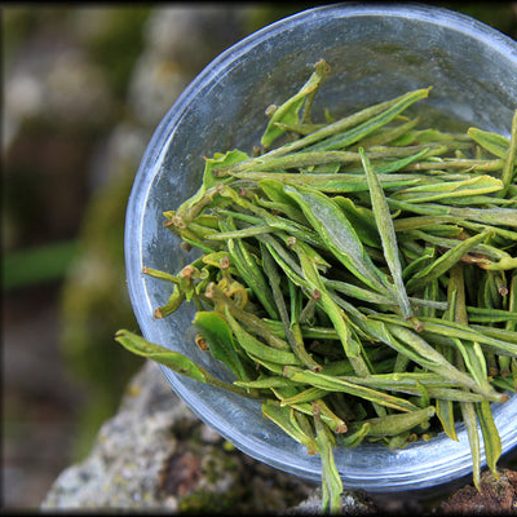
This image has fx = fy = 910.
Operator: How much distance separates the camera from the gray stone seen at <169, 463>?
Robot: 14.7 cm
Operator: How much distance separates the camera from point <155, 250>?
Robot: 13.5 cm
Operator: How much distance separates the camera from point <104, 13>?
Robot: 21.5 cm
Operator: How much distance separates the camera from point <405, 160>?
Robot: 12.8 cm
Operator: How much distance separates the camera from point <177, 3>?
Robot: 19.6 cm
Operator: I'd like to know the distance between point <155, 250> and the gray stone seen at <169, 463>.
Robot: 3.6 cm
